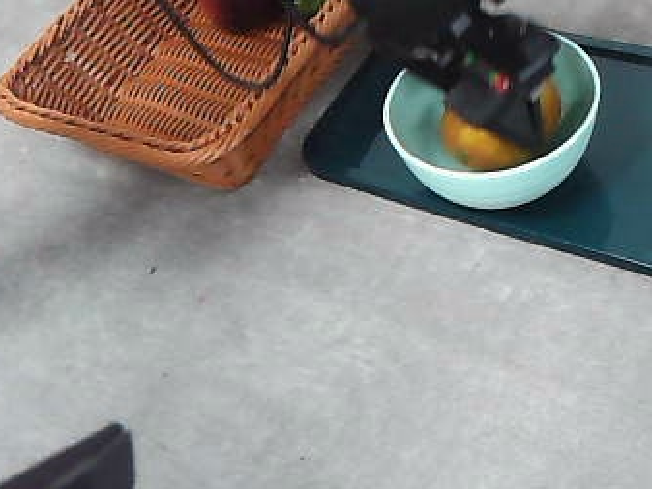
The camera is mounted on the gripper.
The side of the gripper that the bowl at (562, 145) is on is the right.
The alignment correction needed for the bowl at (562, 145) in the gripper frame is 0.057 m right and 0.047 m down.
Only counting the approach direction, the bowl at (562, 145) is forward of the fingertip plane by 0.340 m.
